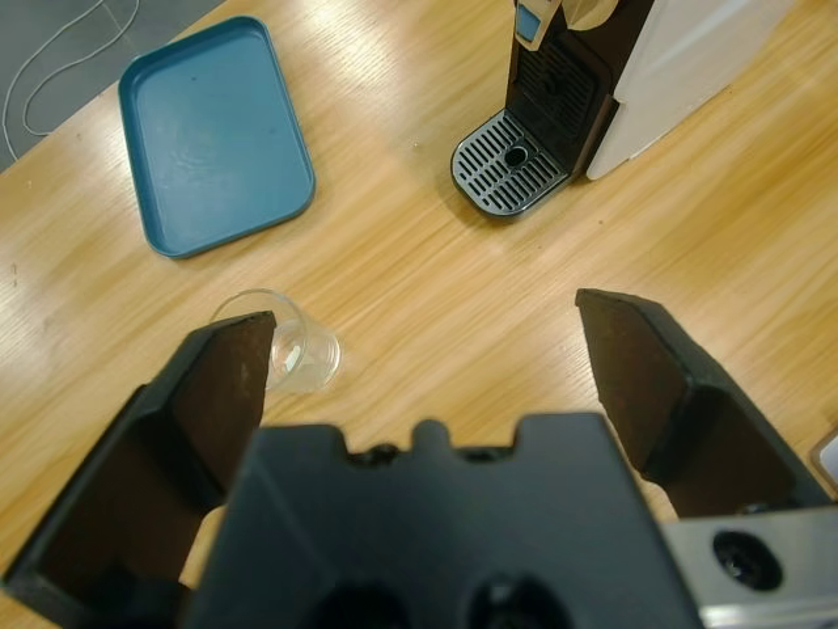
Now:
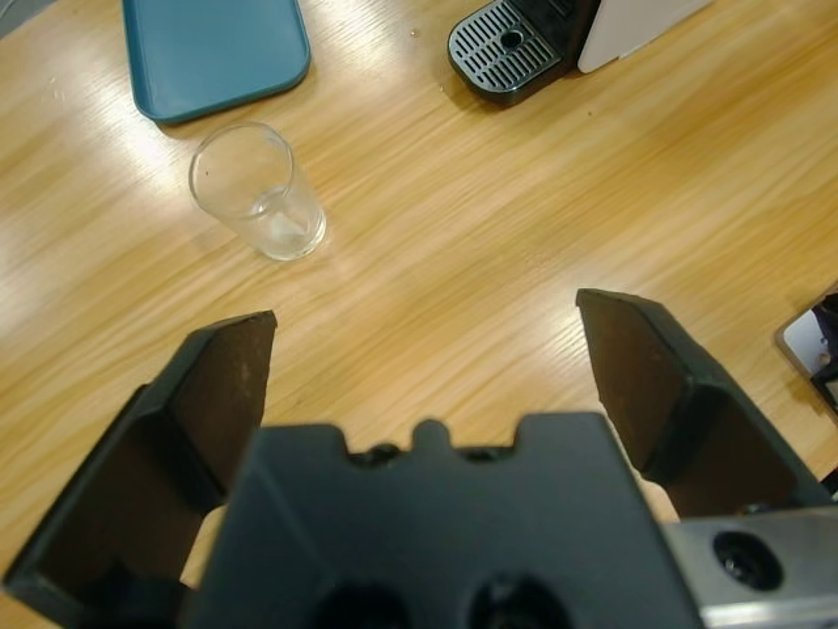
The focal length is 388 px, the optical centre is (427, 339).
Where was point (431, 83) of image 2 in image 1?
[437, 200]
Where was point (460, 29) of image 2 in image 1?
[462, 149]
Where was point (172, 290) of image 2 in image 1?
hidden
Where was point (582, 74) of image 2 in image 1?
[590, 181]
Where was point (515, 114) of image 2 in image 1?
[523, 228]
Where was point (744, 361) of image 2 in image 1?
hidden
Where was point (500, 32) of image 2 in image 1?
[504, 149]
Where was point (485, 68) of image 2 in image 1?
[490, 190]
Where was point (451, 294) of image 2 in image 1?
[469, 421]
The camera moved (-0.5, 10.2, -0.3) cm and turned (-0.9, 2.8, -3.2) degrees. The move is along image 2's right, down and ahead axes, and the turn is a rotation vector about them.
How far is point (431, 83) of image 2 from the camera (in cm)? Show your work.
Same point in image 1: (437, 200)
Lens distortion: small
Without the rotation = (437, 200) rotated by (0.9, -2.8, 3.2) degrees = (426, 193)
Shift in y = 193 − 83 = 110 px
Pixels from centre = 193 − 339 = -146 px
Depth = (focal length × move down − pixels from centre × move ahead) / shift = (388 × 10.2 − (-146) × (-0.3)) / 110 = (3957.6 − 43.8) / 110 = 3913.8 / 110 = 35.6 cm
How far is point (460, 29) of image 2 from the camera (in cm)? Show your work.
Same point in image 1: (462, 149)
Lens distortion: small
Without the rotation = (462, 149) rotated by (0.9, -2.8, 3.2) degrees = (454, 144)
Shift in y = 144 − 29 = 115 px
Pixels from centre = 144 − 339 = -195 px
Depth = (focal length × move down − pixels from centre × move ahead) / shift = (388 × 10.2 − (-195) × (-0.3)) / 115 = (3957.6 − 58.5) / 115 = 3899.1 / 115 = 33.9 cm
